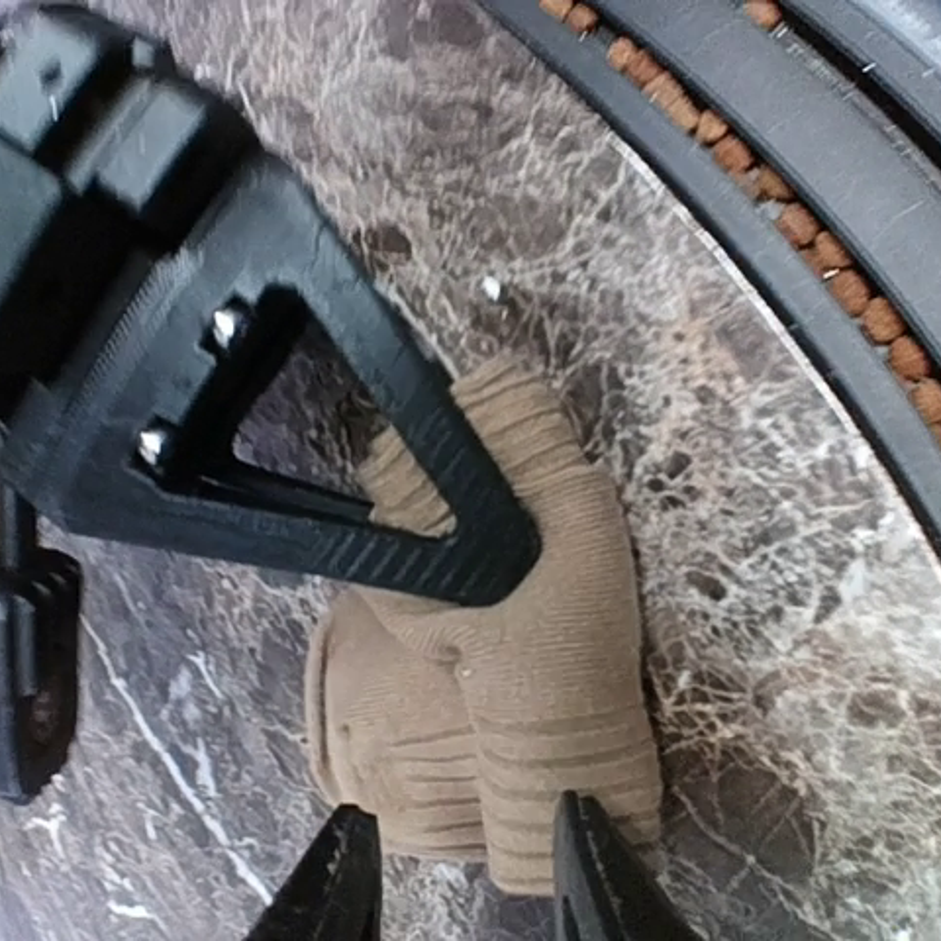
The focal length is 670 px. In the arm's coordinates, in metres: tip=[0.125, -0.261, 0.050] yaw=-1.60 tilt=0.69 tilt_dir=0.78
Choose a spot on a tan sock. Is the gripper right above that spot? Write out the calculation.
Tan sock: pixel (544, 661)
Where the gripper would land: (522, 786)
Gap right in the image ≈ 0.002 m
Gap up in the image ≈ 0.023 m
Image right, in the arm's axes = (cos(yaw), sin(yaw)) = (cos(-1.60), sin(-1.60)) = (-0.029, -1.000)
Image up, in the arm's axes = (-sin(yaw), cos(yaw)) = (1.000, -0.029)
Move = gap right · image right + gap up · image up = 0.002 · (-0.029, -1.000) + 0.023 · (1.000, -0.029) = (0.023, -0.003) m
Target = tip + move = (0.125, -0.261) + (0.023, -0.003) = (0.148, -0.264) m
Distance to move = √(0.023² + (-0.003)²) = 0.023 m
Lined up (within 0.02 m)? 0.023 ≥ 0.02, so no
